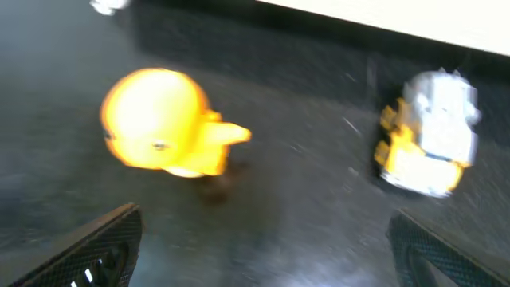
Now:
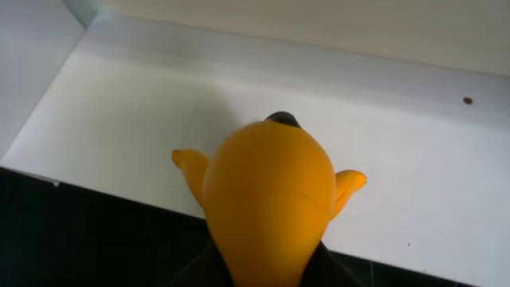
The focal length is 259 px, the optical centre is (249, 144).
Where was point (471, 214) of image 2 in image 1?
out of view
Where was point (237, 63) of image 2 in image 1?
out of view
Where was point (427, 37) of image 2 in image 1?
out of view
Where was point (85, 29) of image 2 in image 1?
out of view
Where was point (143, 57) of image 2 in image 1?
out of view
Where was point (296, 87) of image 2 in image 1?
out of view
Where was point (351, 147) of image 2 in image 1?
out of view
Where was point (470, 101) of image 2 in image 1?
out of view
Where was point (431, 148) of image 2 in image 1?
out of view
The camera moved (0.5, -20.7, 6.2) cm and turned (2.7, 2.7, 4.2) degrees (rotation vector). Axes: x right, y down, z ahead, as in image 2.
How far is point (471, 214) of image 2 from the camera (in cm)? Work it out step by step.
Same point in image 1: out of view, so can't triangulate
Estimated depth ≈ 19.8 cm
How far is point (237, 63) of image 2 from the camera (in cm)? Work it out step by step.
Same point in image 1: out of view, so can't triangulate
Estimated depth ≈ 26.7 cm
